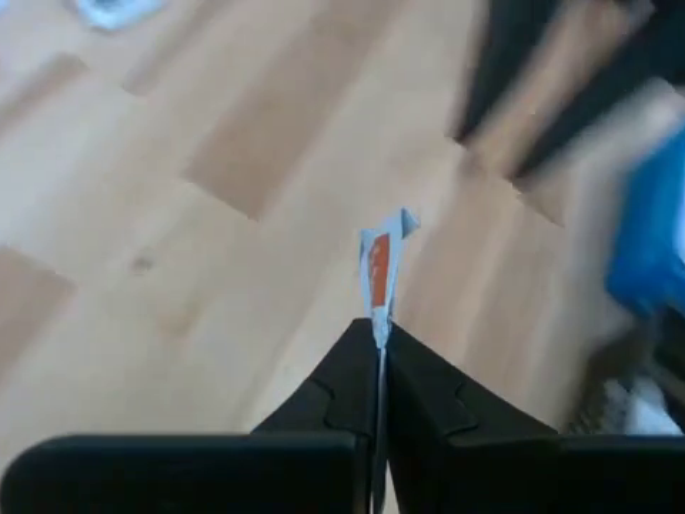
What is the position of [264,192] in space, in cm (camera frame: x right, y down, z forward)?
(-4.2, -3.5, 24.6)

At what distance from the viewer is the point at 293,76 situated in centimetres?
27.9

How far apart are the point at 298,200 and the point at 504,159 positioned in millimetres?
151

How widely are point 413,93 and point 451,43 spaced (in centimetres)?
6.4

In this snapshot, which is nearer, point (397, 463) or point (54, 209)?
point (397, 463)

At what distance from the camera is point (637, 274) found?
27.8 cm

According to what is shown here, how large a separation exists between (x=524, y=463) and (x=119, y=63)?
0.894ft

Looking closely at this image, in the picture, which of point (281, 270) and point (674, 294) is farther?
point (674, 294)

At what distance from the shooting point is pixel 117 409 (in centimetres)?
18.9

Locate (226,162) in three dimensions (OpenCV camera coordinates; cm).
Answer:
(-6.2, -5.1, 24.5)

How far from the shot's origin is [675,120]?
39.7 centimetres

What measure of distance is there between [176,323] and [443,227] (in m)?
0.159

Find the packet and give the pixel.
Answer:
[378,317]

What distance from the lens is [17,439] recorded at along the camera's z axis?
0.570ft

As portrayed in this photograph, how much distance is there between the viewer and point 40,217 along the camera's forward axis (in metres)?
0.204

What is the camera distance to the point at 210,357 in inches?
8.20

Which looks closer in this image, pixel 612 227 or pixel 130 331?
pixel 130 331

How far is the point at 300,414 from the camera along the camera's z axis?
2.47 inches
